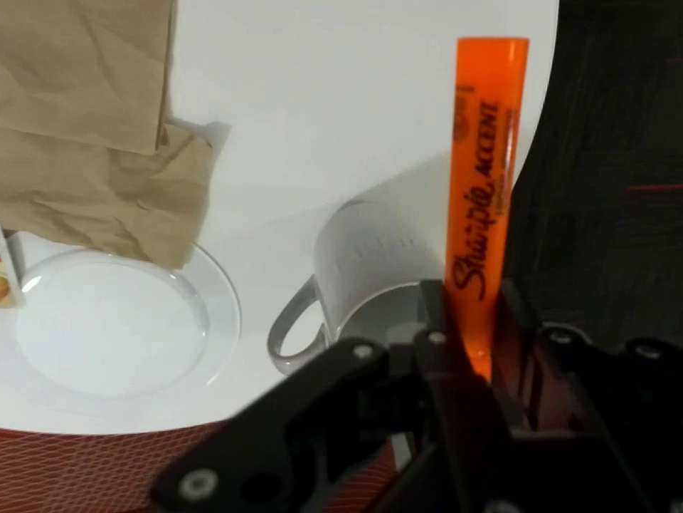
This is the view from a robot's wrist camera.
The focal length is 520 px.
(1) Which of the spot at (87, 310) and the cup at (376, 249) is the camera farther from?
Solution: The spot at (87, 310) is the more distant one.
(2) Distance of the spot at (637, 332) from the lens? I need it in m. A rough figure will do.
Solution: Looks like 1.63 m.
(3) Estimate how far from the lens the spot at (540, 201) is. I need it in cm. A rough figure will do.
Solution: The spot at (540, 201) sits about 130 cm away.
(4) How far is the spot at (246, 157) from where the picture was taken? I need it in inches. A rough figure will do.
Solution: It's roughly 15 in from the lens.
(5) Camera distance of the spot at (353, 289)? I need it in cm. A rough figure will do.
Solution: Estimated at 31 cm.
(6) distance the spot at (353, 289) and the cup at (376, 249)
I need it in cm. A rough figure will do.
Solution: Roughly 4 cm.
